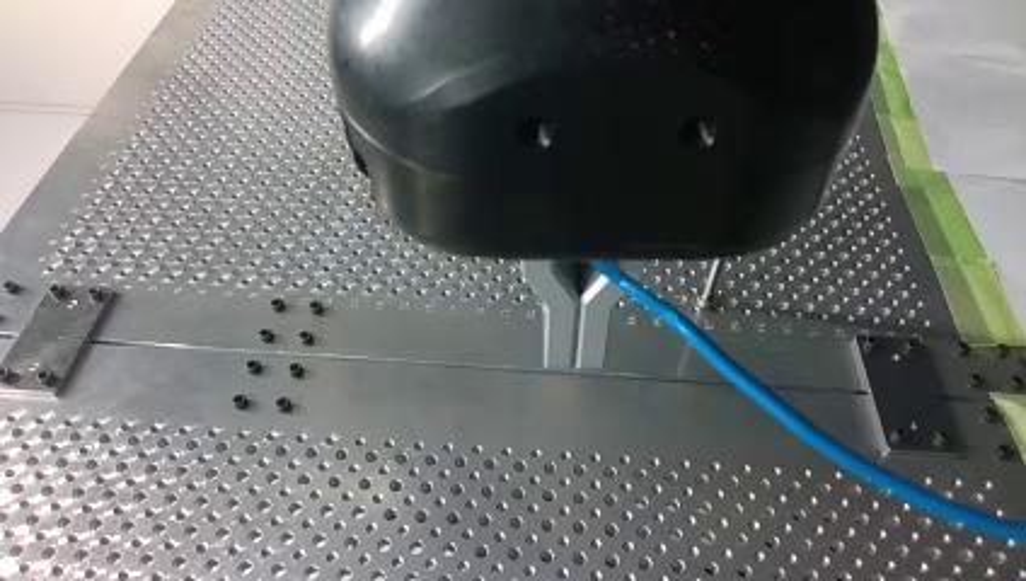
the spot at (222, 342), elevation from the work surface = 0.0 cm
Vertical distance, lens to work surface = 43.8 cm
